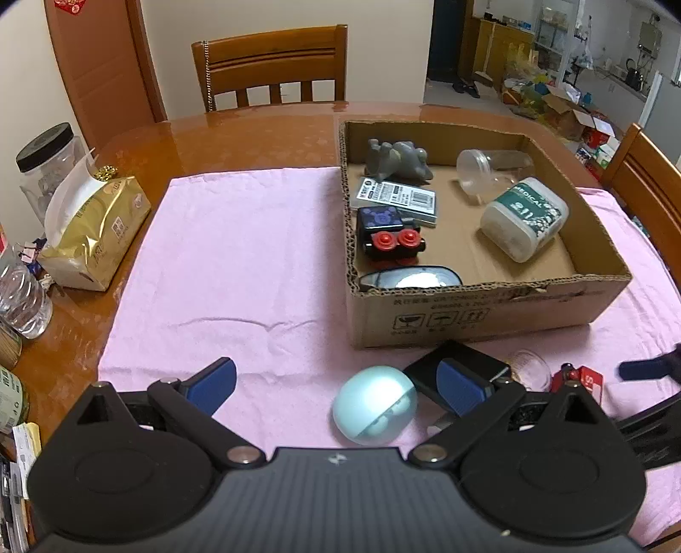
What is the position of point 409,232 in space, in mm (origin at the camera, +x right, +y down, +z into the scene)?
(60, -44, 254)

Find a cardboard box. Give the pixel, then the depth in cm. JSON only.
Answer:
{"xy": [490, 314], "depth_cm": 20.9}

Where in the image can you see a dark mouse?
(410,278)

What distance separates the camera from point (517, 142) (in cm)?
34.2

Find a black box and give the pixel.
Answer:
(461, 352)

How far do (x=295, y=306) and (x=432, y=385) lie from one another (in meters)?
0.13

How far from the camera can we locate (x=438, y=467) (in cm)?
5.6

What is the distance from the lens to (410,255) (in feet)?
0.87

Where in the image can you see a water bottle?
(21, 298)

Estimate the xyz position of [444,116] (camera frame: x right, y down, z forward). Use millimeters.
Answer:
(204, -318, 511)

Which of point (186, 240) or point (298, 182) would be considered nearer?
point (186, 240)

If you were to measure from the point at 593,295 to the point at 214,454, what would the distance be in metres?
0.28

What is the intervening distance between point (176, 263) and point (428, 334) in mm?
249

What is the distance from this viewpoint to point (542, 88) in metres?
2.28

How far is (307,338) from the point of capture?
24.9 cm

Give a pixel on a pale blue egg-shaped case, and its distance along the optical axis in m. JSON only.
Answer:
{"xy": [374, 403], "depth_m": 0.196}

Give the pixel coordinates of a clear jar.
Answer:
(493, 167)

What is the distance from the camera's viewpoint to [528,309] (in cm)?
20.7

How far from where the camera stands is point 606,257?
0.715 feet

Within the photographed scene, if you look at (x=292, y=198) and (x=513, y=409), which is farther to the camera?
(x=292, y=198)

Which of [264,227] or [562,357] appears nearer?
[562,357]

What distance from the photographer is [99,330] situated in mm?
249

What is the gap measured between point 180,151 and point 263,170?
18.2cm
